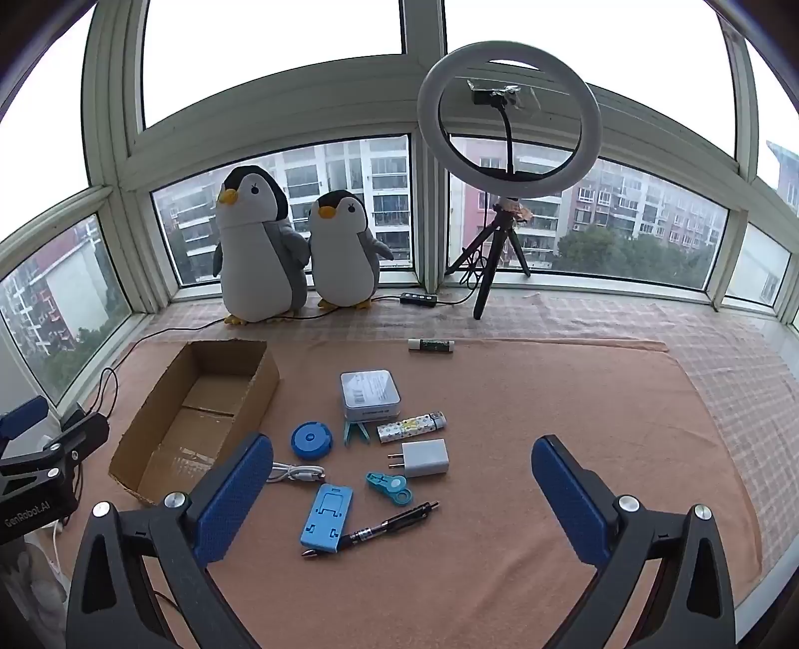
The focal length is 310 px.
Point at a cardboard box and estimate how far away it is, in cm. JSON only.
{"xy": [212, 395], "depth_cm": 40.5}
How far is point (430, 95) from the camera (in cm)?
30.6
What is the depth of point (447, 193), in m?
0.520
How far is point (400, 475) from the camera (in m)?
0.318
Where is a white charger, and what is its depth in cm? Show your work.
Pixel: (423, 458)
Opposite edges: (416, 441), (420, 476)
Size in pixels = √((420 − 416)² + (476 − 441)²) = 35 px
Real size ≈ 3.8 cm
Depth = focal length × real size / size in pixels = 310 × 3.8 / 35 = 33.7 cm
